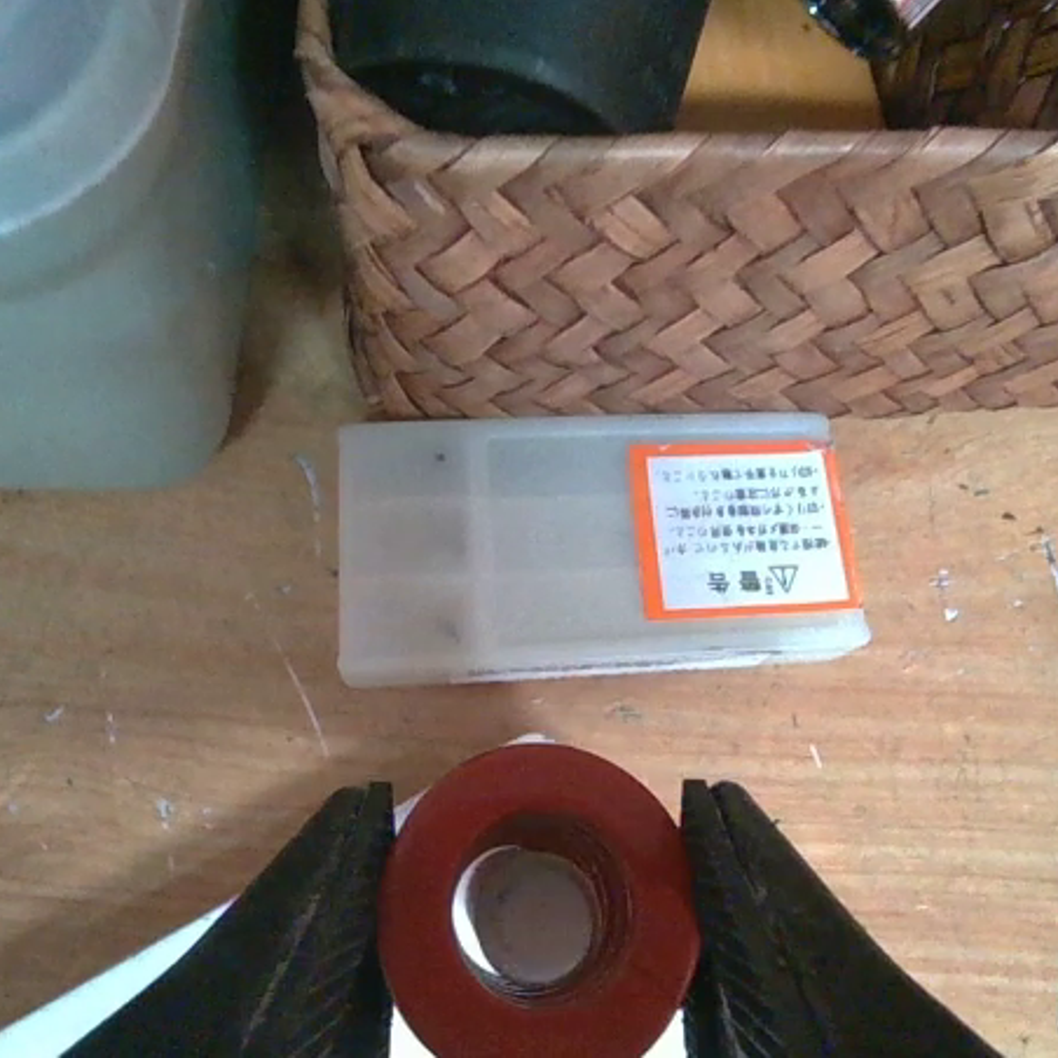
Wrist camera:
Operator: Let's figure out how wide the paper label is.
Robot: approx. 41 millimeters
Operator: Determine the distance from the red coil spring at 539,806 to the paper label at 724,534.
Robot: approx. 94 millimeters
Operator: How far is the matt red spring at 640,883 to the rough woven wicker basket at 752,263?
Robot: approx. 91 millimeters
Operator: What width must the gripper clear to close on the frosted plastic case?
Robot: approx. 49 millimeters
Operator: Work out which of the paper label and the matt red spring at 640,883 is closer to the camera.
Robot: the matt red spring
Operator: How far into the scene is the red coil spring at 539,806, counting from the camera?
Robot: approx. 89 millimeters
